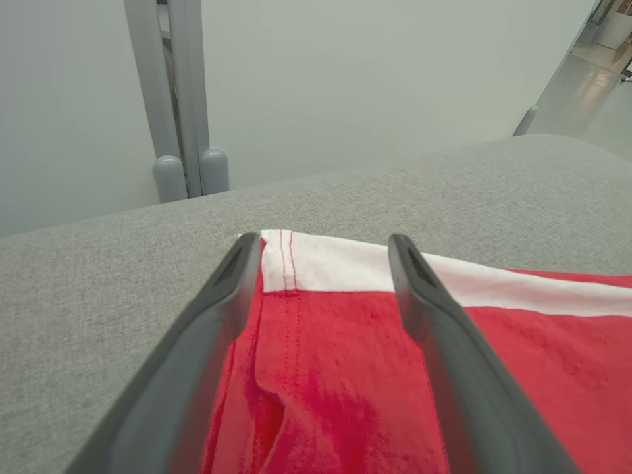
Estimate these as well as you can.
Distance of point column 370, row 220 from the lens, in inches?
About 9 in.
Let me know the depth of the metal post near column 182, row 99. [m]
Estimated at 0.42 m.
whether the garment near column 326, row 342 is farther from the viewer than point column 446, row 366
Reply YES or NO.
YES.
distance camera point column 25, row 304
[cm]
I'd say 14 cm.
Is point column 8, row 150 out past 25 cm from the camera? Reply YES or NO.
YES.
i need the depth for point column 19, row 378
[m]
Its depth is about 0.12 m.
